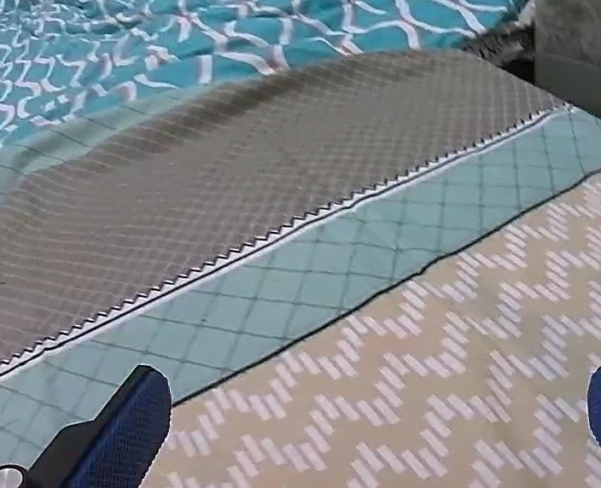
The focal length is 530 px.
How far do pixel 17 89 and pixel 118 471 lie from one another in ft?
3.022

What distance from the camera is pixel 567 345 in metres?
0.245

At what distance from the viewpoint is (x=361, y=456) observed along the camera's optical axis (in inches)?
8.75

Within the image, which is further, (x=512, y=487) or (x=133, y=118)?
(x=133, y=118)

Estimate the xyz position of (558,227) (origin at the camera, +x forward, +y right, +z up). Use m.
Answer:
(0.312, 0.167, 0.010)

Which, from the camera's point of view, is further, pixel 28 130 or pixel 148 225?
pixel 28 130

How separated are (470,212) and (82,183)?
34.1 centimetres

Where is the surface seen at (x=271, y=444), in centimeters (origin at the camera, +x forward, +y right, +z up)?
(23.5, -1.6, -9.4)

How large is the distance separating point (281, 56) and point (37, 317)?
39.7cm

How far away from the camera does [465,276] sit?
0.965 feet

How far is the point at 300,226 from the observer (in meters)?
0.357

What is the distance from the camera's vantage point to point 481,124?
0.430 m

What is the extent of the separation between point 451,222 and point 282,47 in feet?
1.160

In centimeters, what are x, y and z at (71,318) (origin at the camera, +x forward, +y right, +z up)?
(32.2, -15.3, -4.9)

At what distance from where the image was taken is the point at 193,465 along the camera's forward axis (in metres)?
0.231

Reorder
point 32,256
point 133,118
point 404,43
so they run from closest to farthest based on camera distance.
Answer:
point 32,256, point 133,118, point 404,43

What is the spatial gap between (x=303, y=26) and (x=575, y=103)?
0.383 metres

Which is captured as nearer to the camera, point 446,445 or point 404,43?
point 446,445

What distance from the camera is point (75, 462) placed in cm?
7.7

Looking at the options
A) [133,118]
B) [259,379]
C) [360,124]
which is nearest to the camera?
[259,379]

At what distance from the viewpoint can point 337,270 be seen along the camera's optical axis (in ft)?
1.043

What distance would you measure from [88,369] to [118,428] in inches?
8.66

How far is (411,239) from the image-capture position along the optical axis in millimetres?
328
